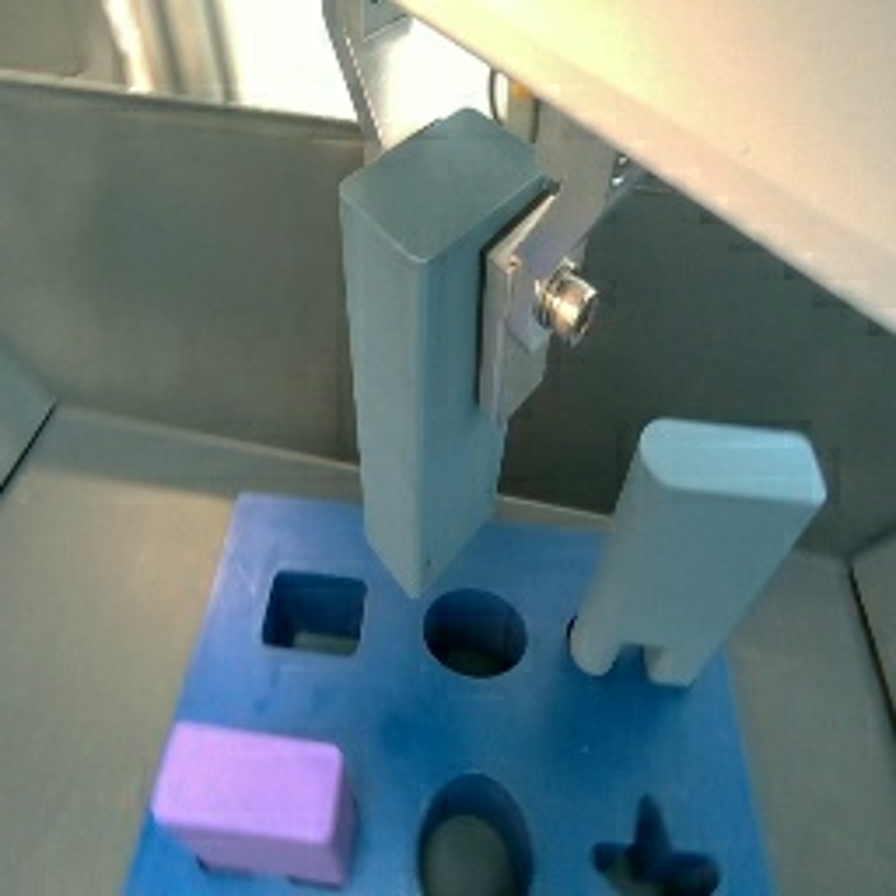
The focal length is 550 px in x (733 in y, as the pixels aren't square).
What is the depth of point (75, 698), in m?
0.269
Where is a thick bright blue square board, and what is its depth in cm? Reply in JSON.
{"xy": [575, 754], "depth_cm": 21.5}
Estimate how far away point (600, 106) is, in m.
0.073
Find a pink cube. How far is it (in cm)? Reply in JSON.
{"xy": [239, 799], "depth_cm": 15.8}
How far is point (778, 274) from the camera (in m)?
0.251
